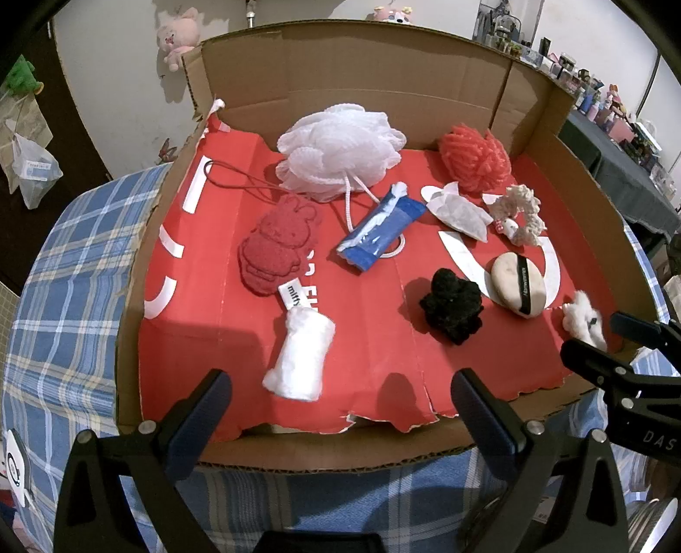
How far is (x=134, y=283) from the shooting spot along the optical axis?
10.0 cm

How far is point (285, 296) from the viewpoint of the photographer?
15.6cm

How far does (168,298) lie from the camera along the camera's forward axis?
13.0cm

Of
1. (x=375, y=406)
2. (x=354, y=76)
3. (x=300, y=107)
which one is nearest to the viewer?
(x=375, y=406)

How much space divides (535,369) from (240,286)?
21.0cm

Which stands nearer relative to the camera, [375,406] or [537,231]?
[375,406]

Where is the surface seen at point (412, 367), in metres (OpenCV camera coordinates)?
(0.042, 0.053, 0.145)

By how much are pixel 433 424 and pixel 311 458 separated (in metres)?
0.065

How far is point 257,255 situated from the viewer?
0.497 feet

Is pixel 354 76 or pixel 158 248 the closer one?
pixel 158 248

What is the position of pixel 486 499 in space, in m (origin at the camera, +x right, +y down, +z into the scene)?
(0.092, 0.135, 0.102)

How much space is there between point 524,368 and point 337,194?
0.192 meters

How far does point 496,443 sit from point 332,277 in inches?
5.40

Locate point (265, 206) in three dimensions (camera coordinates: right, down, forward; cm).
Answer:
(-6.1, -5.8, 20.6)

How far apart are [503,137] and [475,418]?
301 millimetres

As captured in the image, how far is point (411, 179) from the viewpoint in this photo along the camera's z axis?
234mm

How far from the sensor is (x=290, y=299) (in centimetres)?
15.5

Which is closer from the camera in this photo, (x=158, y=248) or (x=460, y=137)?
(x=158, y=248)

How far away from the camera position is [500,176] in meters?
0.197

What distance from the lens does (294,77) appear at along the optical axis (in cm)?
18.2

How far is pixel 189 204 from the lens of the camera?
160mm

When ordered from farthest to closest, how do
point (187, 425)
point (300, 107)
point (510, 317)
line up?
point (300, 107)
point (510, 317)
point (187, 425)

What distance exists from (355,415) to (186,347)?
0.098 meters
